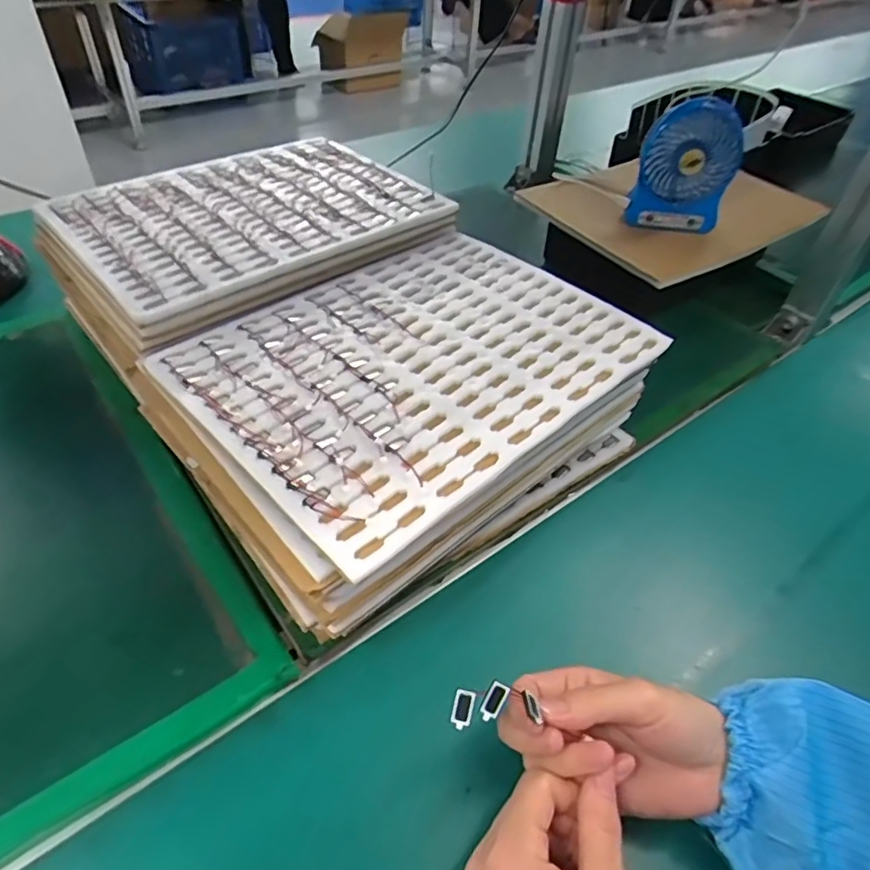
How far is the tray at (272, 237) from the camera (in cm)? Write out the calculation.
Endpoints: (35, 216), (455, 205)
Physical size ~ 39.3 cm
Size in pixels = sqrt((455 - 35)**2 + (216 - 205)**2) = 420 px
Focal length ~ 600 px
Distance = focal length * physical size / size in pixels = 600 * 39.3 / 420 = 56.1 cm
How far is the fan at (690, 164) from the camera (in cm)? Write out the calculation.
Endpoints: (706, 94), (671, 230)
Physical size ~ 15.4 cm
Size in pixels = sqrt((706 - 671)**2 + (230 - 94)**2) = 140 px
Distance = focal length * physical size / size in pixels = 600 * 15.4 / 140 = 66.0 cm
